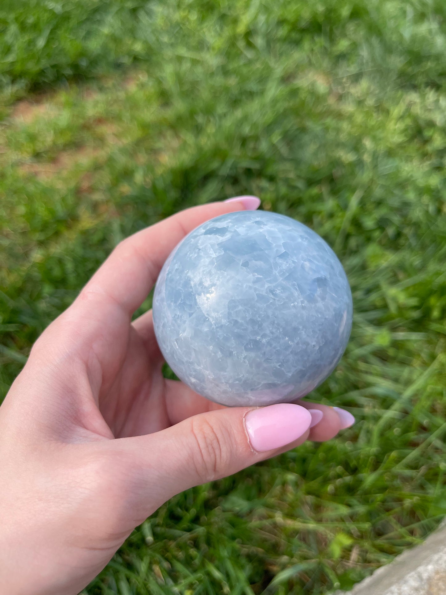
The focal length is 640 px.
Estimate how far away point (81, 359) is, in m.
0.227
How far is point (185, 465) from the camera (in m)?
0.203
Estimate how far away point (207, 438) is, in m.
0.207
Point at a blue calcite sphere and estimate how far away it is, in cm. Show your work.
Pixel: (253, 309)
Edges: (153, 309), (351, 310)
Size in pixels = sqrt((351 - 153)^2 + (310 - 309)^2) = 198 px
Actual size ≈ 6.5 cm
Depth = focal length * actual size / size in pixels = 640 * 6.5 / 198 = 21.0 cm
